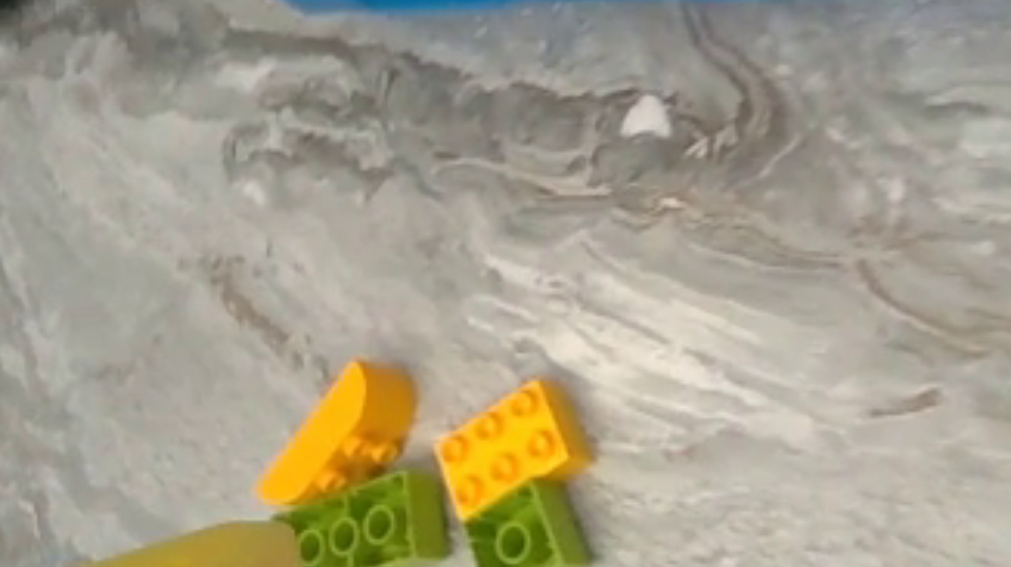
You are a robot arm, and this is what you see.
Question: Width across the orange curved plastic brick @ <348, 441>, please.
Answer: 3.4 cm wide.

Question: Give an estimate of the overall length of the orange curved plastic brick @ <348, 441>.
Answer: That's around 5.7 cm.

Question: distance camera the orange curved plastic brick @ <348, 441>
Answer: 44.4 cm, roughly.

